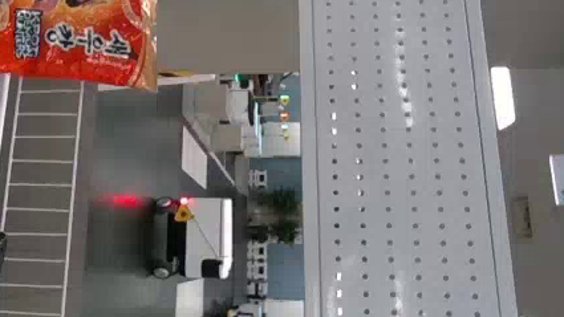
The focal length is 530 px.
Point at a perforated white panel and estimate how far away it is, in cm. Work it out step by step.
Location: (400, 117)
Edge pixels: (301, 116), (494, 112)
Size in the image = √((494 - 301)² + (116 - 112)²) = 193 px
True size ≈ 19.5 cm
Distance from the camera = focal length × true size / size in the image = 530 × 19.5 / 193 = 53.5 cm
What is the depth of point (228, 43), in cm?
211.6
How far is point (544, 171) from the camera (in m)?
2.317
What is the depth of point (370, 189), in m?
0.524
